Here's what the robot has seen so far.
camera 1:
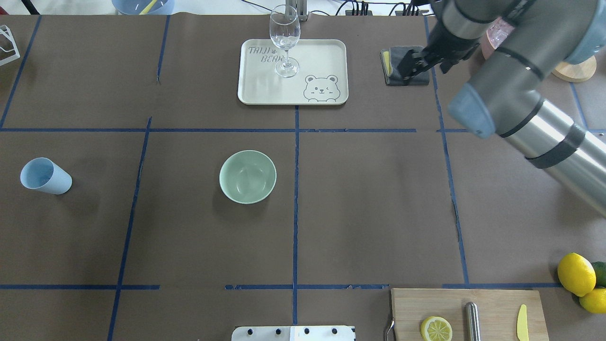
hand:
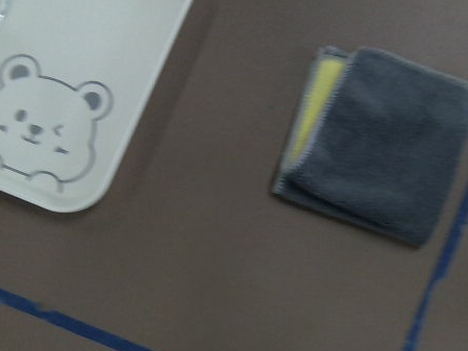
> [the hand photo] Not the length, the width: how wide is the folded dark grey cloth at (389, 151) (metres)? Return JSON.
{"answer_m": 0.127}
